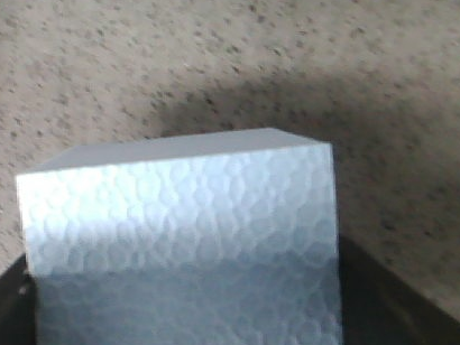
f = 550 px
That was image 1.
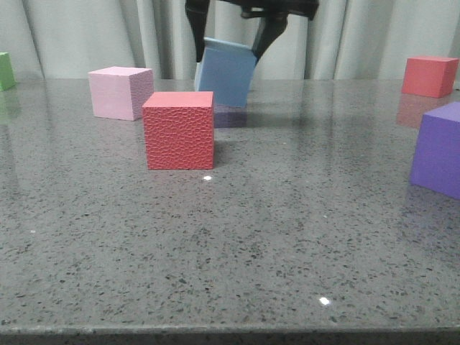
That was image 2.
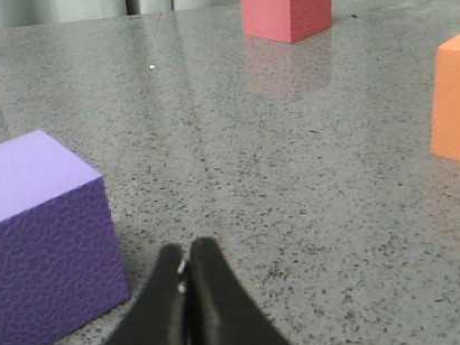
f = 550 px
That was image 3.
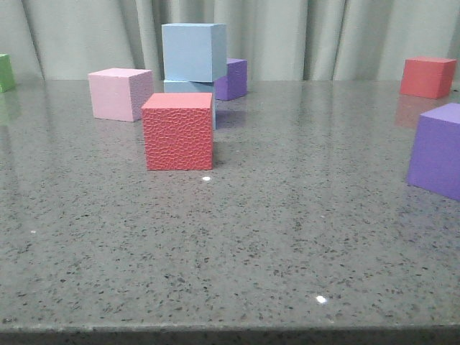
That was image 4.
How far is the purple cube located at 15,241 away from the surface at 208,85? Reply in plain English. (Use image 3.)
They're about 27.1 cm apart.
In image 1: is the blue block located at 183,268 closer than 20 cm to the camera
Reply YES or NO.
YES.
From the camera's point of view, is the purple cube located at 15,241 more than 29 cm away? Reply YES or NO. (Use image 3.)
NO.
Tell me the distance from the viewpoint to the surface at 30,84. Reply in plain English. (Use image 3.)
Around 47.7 cm.
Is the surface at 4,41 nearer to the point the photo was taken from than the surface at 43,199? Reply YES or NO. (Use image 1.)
NO.
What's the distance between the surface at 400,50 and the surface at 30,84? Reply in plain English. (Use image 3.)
That's roughly 32.1 cm.
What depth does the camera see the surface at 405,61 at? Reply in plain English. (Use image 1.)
Around 19.8 cm.
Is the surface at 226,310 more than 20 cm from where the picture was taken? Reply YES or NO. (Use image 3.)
NO.
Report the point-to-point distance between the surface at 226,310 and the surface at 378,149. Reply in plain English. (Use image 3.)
They're about 25.8 cm apart.
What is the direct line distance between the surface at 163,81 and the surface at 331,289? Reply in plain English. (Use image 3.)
It comes to 27.3 cm.
